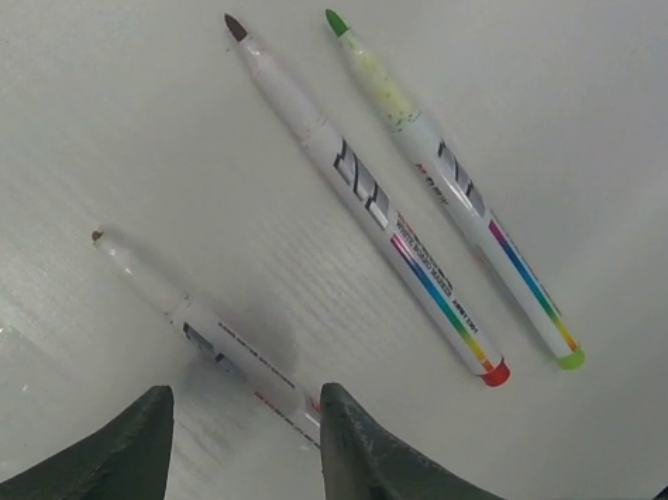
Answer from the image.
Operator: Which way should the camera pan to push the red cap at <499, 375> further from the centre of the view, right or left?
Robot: left
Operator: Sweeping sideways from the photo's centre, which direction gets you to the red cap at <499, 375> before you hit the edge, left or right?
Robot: right
